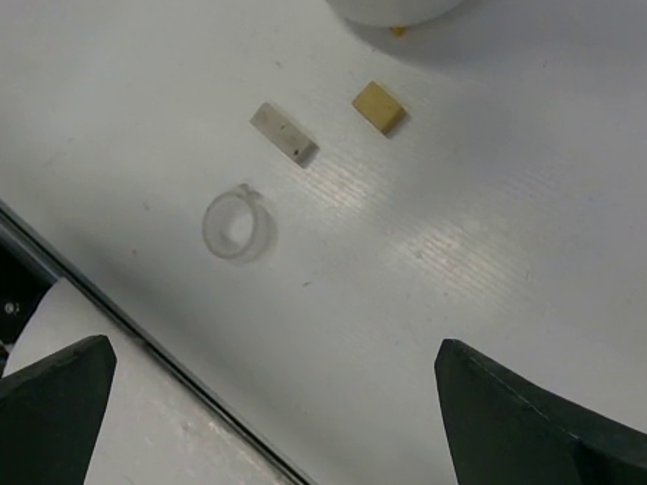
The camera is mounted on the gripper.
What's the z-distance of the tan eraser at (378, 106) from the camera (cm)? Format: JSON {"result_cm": 40.9}
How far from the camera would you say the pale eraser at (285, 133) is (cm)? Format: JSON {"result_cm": 44.1}
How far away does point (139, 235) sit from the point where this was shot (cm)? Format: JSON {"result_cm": 47.7}
